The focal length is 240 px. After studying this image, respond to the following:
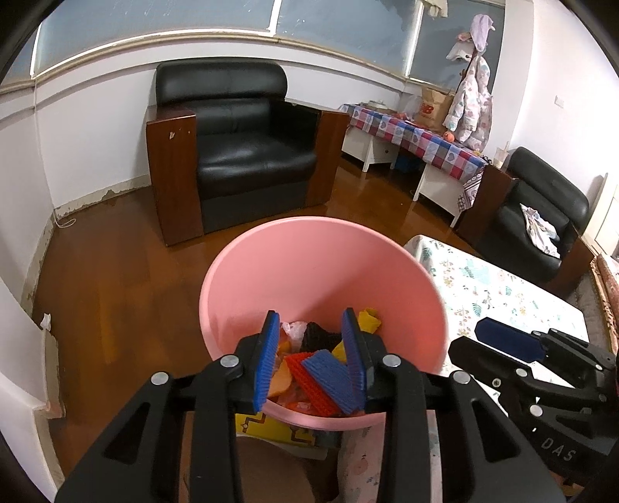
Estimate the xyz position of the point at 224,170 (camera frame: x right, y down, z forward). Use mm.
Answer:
(-329, -320, 828)

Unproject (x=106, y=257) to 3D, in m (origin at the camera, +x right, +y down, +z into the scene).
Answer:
(-0.937, 0.011, 0.791)

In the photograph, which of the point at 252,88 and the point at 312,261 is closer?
the point at 312,261

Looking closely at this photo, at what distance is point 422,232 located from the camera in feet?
4.411

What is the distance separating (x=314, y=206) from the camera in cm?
132.7

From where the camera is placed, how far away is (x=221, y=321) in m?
0.192

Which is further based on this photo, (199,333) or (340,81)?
(340,81)

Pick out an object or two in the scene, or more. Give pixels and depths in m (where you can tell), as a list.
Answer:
- yellow box (267, 424): 0.289 m
- black net (317, 337)
- red foam net (300, 372)
- black armchair (248, 154): 0.914 m
- pink bin (321, 266): 0.309 m
- blue foam net (329, 375)

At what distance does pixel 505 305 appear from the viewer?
270 millimetres

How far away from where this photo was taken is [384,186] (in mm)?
1758

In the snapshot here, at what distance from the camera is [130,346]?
1.865ft

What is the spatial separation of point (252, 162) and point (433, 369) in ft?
3.082

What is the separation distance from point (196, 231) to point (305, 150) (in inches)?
24.43

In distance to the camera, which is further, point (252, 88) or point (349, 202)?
point (349, 202)

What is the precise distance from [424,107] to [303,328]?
1942 millimetres

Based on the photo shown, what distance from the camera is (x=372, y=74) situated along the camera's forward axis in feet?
5.375

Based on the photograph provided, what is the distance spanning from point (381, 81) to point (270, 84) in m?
1.257

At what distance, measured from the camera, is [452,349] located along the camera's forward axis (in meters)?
0.113
